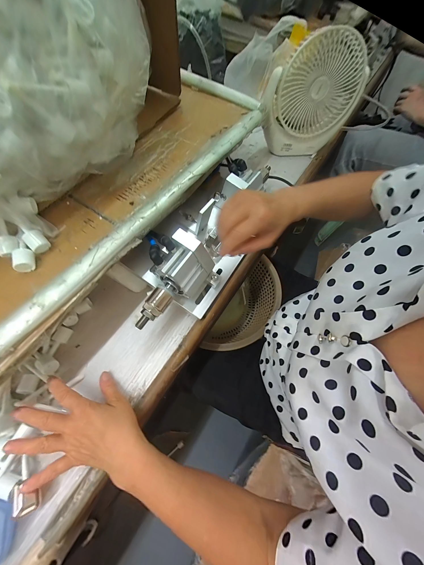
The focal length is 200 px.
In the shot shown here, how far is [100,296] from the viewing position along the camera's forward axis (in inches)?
13.77

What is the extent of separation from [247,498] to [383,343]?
239mm

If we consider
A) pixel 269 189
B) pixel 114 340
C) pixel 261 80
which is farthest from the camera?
pixel 261 80

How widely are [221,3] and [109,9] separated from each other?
63.2cm

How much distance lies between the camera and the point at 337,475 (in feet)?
0.572

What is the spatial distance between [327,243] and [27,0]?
1267 mm

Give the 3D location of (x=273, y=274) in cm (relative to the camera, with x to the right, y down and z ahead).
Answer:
(16.2, -2.4, 54.5)

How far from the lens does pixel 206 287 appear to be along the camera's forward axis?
1.143 ft

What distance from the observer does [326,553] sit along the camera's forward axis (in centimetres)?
17.1

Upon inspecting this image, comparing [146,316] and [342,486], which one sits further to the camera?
[146,316]

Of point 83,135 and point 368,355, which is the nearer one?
point 368,355

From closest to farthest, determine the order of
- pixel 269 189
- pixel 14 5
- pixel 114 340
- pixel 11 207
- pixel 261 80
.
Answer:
pixel 14 5 → pixel 11 207 → pixel 114 340 → pixel 269 189 → pixel 261 80

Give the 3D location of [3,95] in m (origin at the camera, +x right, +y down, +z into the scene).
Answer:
(-0.184, -0.165, 0.171)

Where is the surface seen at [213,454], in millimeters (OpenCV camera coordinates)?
(5, 671, 812)

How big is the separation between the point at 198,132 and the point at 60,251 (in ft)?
1.036

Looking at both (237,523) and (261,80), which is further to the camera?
(261,80)

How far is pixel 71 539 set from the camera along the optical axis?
23.1 centimetres

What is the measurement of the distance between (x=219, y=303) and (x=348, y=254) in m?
0.195

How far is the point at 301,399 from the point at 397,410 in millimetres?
94

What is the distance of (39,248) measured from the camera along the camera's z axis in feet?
0.818

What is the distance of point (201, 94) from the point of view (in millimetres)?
430

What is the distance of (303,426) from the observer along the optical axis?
215mm

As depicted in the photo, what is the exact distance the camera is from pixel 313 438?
20.0 cm
